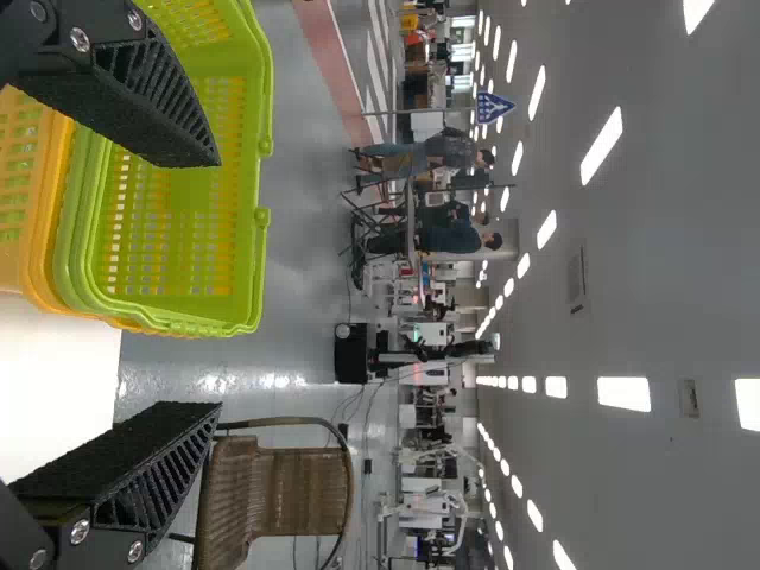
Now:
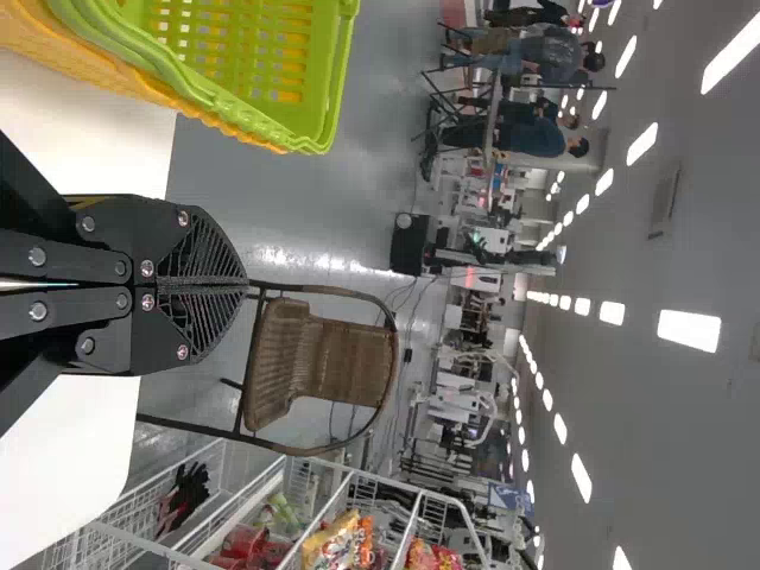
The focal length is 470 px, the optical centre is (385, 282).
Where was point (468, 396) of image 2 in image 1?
[436, 498]
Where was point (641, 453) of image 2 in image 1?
[615, 526]
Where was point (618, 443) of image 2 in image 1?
[591, 520]
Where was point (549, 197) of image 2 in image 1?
[478, 284]
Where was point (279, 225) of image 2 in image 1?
[219, 359]
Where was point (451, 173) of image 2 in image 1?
[383, 278]
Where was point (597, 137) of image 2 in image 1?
[509, 226]
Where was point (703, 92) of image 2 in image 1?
[584, 183]
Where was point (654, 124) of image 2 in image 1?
[553, 211]
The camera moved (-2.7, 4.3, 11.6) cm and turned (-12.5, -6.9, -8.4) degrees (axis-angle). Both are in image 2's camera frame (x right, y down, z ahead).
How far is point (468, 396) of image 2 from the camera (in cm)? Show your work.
Same point in image 1: (436, 498)
Lens distortion: small
Corrected for the turn = (436, 498) rotated by (12.5, 6.9, 8.4) degrees = (465, 395)
Shift in x = 465 − 468 = -3 px, too small to triangulate
Depth by eye ≈ 849.2 cm
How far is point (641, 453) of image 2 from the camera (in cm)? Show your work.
Same point in image 1: (615, 526)
Lens distortion: small
Corrected for the turn = (615, 526) rotated by (12.5, 6.9, 8.4) degrees = (633, 451)
Shift in x = 633 − 641 = -8 px, too small to triangulate
Depth by eye ≈ 455.7 cm
